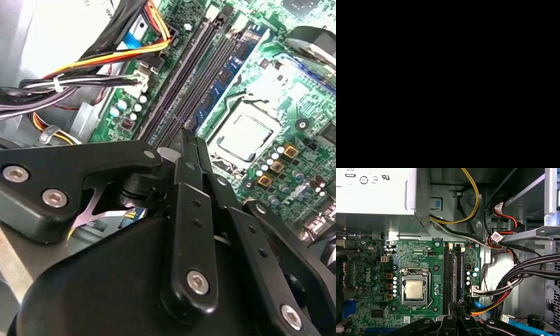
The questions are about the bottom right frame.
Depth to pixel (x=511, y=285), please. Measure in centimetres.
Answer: approximately 20.0 centimetres
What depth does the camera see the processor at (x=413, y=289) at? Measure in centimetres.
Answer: approximately 24.5 centimetres
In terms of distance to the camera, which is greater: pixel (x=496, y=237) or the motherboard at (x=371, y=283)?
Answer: the motherboard at (x=371, y=283)
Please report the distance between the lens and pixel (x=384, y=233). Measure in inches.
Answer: approximately 9.0 inches
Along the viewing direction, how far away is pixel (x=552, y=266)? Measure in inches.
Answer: approximately 11.0 inches
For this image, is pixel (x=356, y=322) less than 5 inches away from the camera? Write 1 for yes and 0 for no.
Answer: 0
